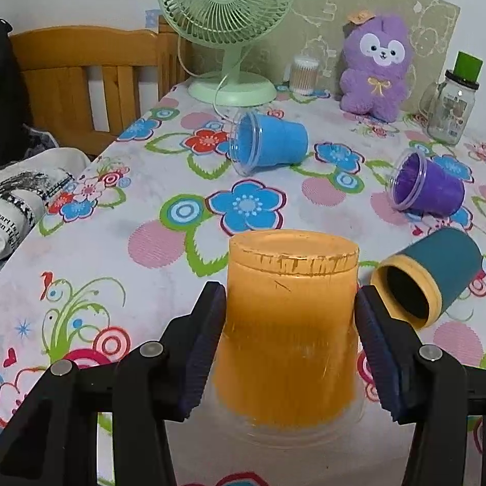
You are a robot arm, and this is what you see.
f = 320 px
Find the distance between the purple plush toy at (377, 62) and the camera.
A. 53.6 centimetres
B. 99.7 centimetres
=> A
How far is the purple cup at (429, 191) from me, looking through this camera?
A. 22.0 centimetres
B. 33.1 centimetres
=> B
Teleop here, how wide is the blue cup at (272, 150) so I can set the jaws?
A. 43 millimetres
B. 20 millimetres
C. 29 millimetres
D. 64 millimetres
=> D
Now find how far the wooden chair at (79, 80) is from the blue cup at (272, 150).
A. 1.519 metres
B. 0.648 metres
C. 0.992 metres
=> B
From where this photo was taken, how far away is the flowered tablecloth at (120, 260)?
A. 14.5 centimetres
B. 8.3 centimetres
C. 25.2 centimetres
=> C
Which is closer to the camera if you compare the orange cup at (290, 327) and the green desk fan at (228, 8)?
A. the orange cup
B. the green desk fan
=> A
